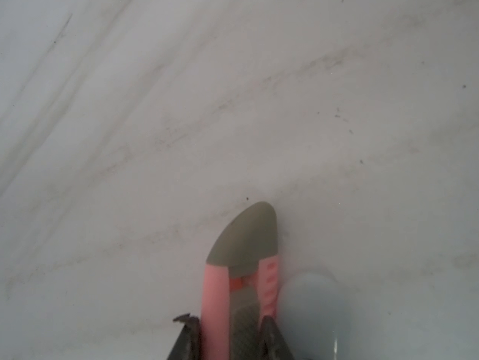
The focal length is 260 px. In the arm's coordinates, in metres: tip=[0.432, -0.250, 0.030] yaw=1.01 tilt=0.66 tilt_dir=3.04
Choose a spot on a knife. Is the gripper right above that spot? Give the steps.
Knife: pixel (241, 282)
Spot straight below the gripper: (231, 332)
Error right in the picture ≈ 0.006 m
Error up in the picture ≈ 0.019 m
Picture right, in the arm's axes = (cos(yaw), sin(yaw)) = (cos(1.01), sin(1.01)) = (0.532, 0.847)
Picture up, in the arm's axes = (-sin(yaw), cos(yaw)) = (-0.847, 0.532)
Move = error right × picture right + error up × picture up = 0.006 × (0.532, 0.847) + 0.019 × (-0.847, 0.532) = (-0.013, 0.015) m
Target = tip + move = (0.432, -0.250) + (-0.013, 0.015) = (0.419, -0.235) m
Length of the move = √((-0.013)² + 0.015²) = 0.01985 m
Lined up (within 0.02 m)? 0.01985 < 0.02, so yes
